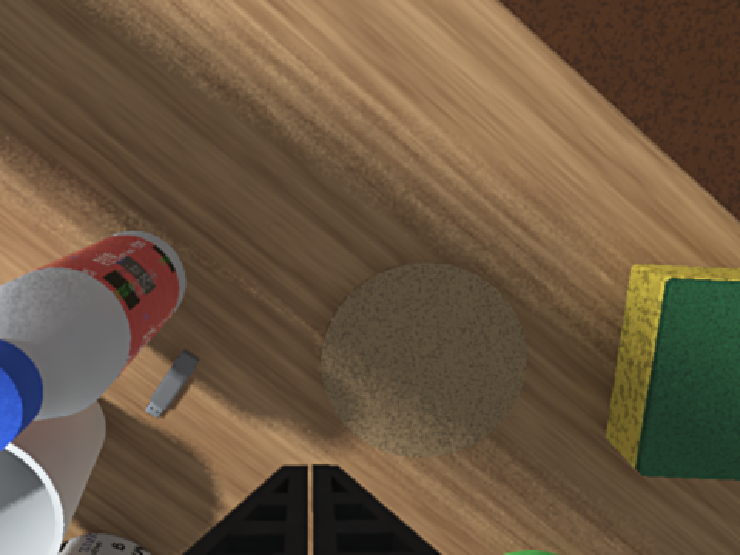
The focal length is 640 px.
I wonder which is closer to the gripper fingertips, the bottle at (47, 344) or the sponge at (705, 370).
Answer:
The bottle
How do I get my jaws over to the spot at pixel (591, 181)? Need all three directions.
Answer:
Right by 0.137 m, up by 0.034 m and forward by 0.210 m
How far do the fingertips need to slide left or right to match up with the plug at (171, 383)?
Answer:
Left by 0.070 m
